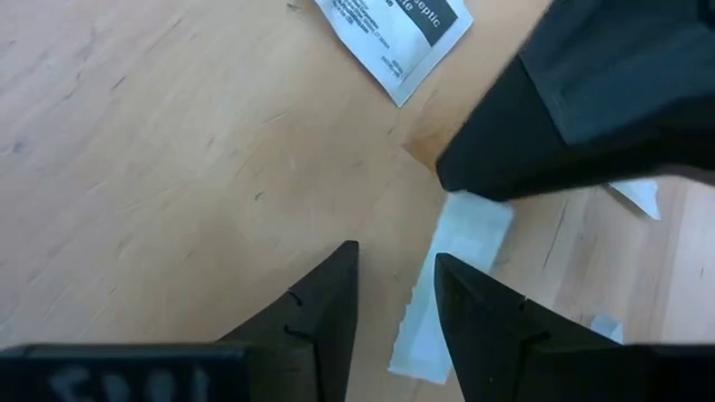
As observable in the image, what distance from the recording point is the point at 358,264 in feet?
0.345

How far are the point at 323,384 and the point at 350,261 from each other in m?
0.034

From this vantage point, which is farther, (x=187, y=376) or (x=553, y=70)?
(x=553, y=70)

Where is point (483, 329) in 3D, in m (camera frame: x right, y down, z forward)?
(0.025, 0.026, 0.074)

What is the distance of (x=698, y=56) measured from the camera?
2.27 inches

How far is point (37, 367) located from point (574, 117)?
0.090 meters

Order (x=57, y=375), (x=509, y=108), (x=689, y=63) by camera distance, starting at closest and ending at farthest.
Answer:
(x=57, y=375) < (x=689, y=63) < (x=509, y=108)

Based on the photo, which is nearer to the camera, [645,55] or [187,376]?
[187,376]

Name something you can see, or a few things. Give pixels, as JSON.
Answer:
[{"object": "narrow pale strip", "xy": [464, 241]}]

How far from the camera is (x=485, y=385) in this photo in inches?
2.90

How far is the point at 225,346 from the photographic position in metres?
0.036

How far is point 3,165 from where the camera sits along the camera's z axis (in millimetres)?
85

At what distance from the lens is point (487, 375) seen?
0.238 ft

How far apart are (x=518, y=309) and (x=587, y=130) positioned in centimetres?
3.8

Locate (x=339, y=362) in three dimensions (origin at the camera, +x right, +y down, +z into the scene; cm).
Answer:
(-0.5, 3.9, 8.9)

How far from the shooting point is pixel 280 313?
2.66 inches

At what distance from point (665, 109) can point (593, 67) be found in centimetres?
1.4

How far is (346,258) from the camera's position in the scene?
0.102 m
